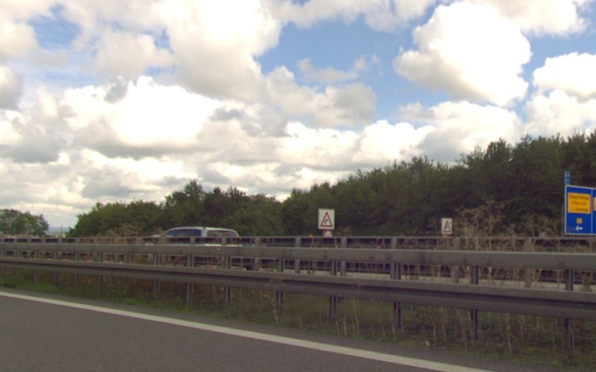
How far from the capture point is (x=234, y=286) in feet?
37.1

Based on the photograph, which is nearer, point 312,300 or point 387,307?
point 387,307

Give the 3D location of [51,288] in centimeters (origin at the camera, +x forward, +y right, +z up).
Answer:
(1688, -621, -258)

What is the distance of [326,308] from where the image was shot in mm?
10732

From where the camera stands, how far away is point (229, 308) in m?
12.0

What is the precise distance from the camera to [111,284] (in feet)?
54.7

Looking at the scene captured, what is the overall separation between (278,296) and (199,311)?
202 cm

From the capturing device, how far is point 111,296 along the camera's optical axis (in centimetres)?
1411

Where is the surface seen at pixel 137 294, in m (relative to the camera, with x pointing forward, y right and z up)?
(14.83, -3.60, -2.44)

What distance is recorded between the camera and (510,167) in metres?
72.9

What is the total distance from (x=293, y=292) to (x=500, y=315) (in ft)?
11.0

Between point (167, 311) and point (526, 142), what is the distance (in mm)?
69557

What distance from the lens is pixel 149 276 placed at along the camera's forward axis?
1355 centimetres

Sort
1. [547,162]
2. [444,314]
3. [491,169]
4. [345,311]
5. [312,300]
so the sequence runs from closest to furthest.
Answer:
[444,314]
[345,311]
[312,300]
[547,162]
[491,169]

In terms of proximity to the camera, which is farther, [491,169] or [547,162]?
[491,169]

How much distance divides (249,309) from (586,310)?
9.35m

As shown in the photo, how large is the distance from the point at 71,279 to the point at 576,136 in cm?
6827

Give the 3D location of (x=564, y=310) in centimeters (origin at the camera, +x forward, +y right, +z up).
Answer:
(270, 121, -55)

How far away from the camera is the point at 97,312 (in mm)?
12070

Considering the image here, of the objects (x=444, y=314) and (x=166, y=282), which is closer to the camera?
(x=444, y=314)

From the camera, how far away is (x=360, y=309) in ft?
33.0

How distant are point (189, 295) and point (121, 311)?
1581 millimetres

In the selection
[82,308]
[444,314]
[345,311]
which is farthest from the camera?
[82,308]
